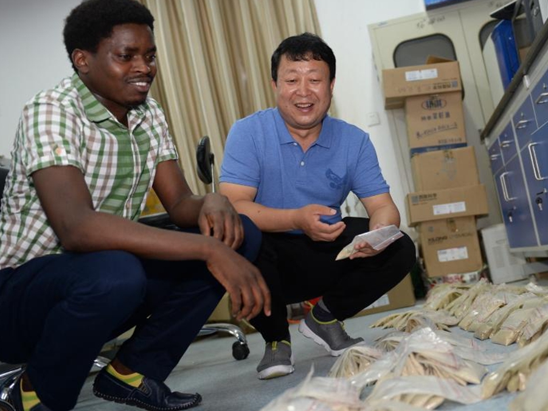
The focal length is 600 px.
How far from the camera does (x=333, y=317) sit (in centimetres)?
179

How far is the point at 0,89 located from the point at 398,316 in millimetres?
3436

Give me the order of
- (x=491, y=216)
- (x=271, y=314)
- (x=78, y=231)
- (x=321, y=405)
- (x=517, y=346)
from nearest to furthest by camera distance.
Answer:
(x=321, y=405)
(x=78, y=231)
(x=517, y=346)
(x=271, y=314)
(x=491, y=216)

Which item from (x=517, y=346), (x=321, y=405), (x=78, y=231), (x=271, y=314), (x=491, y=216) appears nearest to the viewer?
(x=321, y=405)

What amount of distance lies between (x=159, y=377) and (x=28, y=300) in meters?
0.34

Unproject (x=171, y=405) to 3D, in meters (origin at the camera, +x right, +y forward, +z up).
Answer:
(-0.23, 1.34, -0.44)

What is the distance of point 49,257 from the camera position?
3.84 feet

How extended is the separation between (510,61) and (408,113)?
86 cm

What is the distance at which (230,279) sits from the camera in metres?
1.15

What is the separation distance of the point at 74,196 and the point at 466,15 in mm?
3499

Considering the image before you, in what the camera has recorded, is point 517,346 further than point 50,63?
No

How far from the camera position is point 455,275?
3.35 metres

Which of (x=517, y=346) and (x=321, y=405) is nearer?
(x=321, y=405)

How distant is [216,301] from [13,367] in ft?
3.82

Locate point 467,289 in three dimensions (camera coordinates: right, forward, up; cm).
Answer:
(78, 236, -34)

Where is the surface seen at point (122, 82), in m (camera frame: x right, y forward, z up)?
(-0.32, 1.28, 0.26)

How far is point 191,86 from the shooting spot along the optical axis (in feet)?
13.4

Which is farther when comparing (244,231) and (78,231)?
(244,231)

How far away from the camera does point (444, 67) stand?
11.5ft

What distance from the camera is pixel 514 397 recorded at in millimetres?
813

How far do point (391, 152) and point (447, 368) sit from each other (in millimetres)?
3102

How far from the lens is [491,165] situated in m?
3.52

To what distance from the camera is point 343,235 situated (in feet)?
5.83
